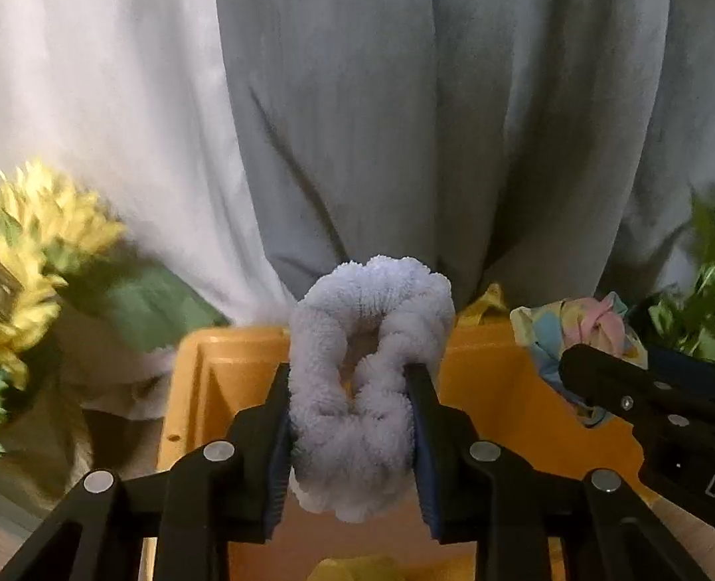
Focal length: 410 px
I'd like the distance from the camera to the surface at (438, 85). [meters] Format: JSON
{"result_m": 0.240}
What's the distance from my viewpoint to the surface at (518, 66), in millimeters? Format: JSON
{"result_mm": 264}
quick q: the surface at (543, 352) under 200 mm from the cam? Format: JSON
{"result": true}
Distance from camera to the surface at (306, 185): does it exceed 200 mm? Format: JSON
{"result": true}
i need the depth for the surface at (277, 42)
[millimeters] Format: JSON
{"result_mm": 229}
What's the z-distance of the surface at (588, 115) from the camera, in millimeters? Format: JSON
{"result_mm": 235}
